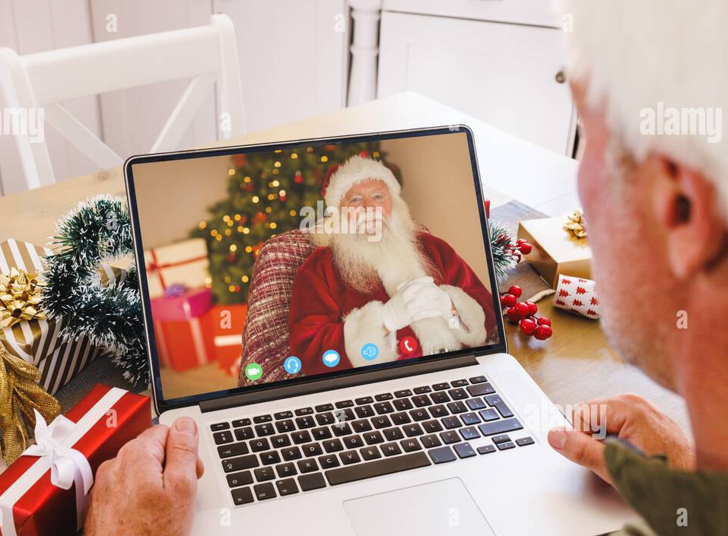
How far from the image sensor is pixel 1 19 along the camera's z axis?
2411 mm

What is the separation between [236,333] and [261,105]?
204 cm

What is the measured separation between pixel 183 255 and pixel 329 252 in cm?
15

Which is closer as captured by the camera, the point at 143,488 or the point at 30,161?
the point at 143,488

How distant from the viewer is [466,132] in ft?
2.95

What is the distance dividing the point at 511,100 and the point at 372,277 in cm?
172

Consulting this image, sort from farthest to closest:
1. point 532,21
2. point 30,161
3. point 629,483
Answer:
point 532,21 → point 30,161 → point 629,483

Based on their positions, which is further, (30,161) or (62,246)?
(30,161)

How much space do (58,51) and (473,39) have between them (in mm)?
1332

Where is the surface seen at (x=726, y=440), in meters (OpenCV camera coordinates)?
(0.16, 0.08, 0.36)

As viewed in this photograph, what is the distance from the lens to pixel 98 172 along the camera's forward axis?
51.7 inches

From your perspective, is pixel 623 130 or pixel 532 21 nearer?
pixel 623 130

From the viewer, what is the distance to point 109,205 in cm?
89

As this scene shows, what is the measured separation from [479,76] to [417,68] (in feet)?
0.64

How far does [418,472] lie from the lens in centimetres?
71

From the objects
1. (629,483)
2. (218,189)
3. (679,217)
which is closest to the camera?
(679,217)

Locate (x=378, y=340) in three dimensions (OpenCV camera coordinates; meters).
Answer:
(0.01, 0.08, 0.82)

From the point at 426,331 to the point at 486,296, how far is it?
0.09 meters

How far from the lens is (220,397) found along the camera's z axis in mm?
769

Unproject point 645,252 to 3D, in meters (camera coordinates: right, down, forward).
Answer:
(0.12, -0.01, 0.34)

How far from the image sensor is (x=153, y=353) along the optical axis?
769 millimetres

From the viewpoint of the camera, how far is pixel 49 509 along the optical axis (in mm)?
632

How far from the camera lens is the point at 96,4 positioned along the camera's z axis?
8.79 ft
